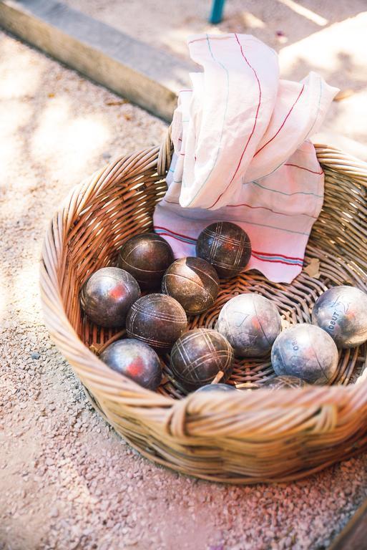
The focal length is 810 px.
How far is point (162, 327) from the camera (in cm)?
93.7
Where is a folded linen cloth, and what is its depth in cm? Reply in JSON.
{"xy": [245, 154], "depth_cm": 94.6}
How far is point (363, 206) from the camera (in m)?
1.028
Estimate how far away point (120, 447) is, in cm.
90.6
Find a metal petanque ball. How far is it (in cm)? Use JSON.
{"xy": [305, 354], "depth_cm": 90.8}
